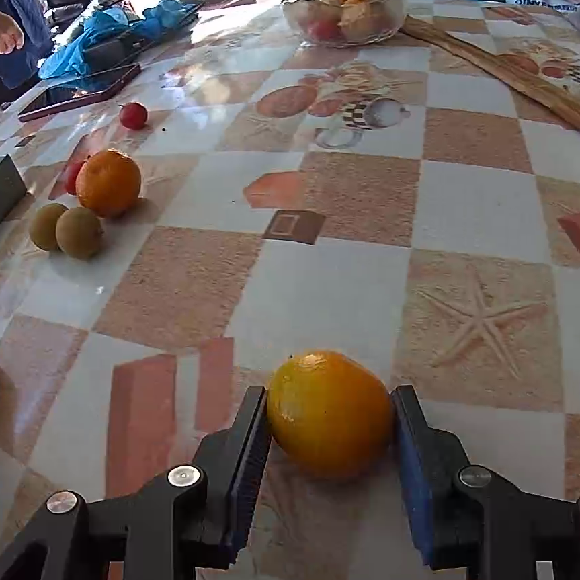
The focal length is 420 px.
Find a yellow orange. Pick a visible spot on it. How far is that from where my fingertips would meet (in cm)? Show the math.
Where the fingertips would meet: at (333, 406), depth ≈ 12.9 cm
Yellow orange: at (330, 413), depth ≈ 10.0 cm
Ahead = object depth - fingertip depth = 10.0 - 12.9 = -2.9 cm
Right of the fingertips ≈ -0.1 cm
Down from the fingertips ≈ -0.6 cm
Total distance = √(ahead² + right² + down²) = √((-2.9)² + (-0.1)² + (-0.6)²) = 3.0 cm
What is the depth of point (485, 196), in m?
0.185
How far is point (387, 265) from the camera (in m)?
0.164
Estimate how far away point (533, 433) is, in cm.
11.6
